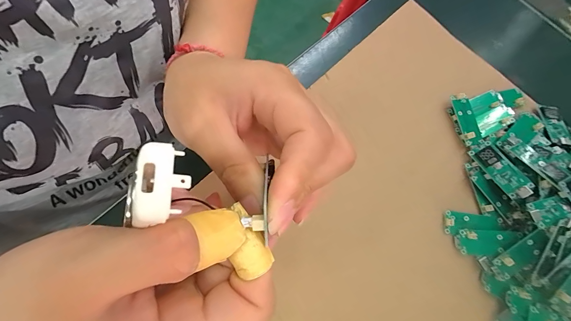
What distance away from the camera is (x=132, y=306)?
0.311ft

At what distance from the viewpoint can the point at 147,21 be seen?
0.167 metres

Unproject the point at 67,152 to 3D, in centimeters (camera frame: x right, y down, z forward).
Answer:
(-13.0, -0.5, 17.2)

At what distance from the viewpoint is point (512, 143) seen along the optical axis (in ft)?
0.774

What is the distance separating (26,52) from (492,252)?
32.0cm

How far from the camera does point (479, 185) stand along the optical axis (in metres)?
0.242

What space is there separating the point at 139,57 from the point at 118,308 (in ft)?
0.472

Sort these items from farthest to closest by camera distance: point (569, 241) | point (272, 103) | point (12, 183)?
1. point (569, 241)
2. point (12, 183)
3. point (272, 103)

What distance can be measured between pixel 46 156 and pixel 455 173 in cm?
29.4

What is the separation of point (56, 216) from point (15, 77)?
153mm

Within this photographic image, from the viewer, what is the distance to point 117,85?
0.592 feet

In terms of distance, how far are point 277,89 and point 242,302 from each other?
0.085 m

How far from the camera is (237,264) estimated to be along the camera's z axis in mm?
111

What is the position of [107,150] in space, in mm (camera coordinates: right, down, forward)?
(-120, -7, 193)

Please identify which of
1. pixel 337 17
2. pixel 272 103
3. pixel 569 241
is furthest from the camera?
pixel 337 17

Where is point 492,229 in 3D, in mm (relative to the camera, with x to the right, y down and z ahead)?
(165, 55, 229)

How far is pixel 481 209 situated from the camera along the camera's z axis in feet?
0.782

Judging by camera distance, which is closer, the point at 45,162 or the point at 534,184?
the point at 45,162

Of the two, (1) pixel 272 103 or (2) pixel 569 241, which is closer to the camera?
(1) pixel 272 103

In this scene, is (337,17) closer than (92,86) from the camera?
No

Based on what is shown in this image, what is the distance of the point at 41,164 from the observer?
16.4cm

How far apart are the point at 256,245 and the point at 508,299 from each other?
8.54 inches

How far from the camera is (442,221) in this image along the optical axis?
23.4 cm
